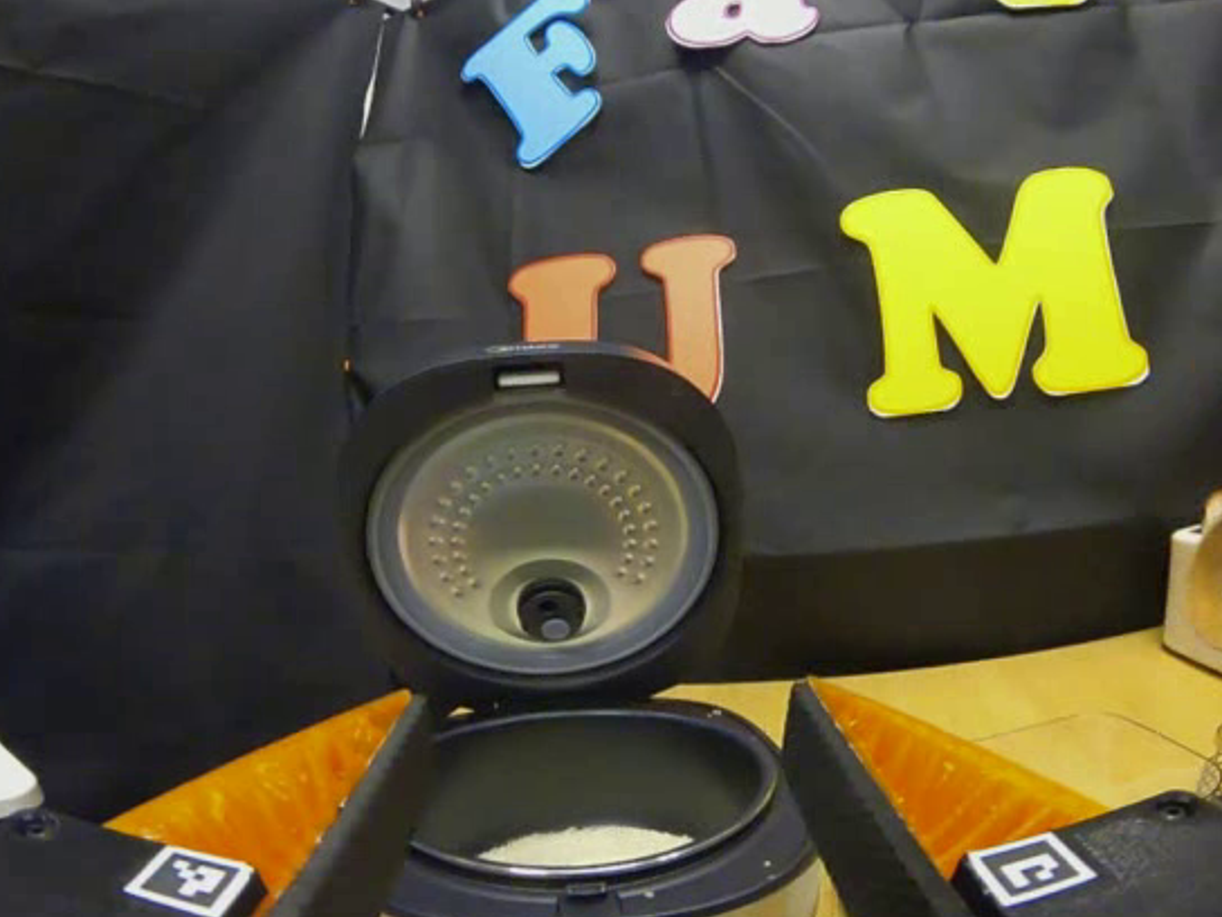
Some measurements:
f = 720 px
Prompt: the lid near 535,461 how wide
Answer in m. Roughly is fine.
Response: 0.21m.

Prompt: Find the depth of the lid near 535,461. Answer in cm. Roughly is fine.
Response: 37cm.

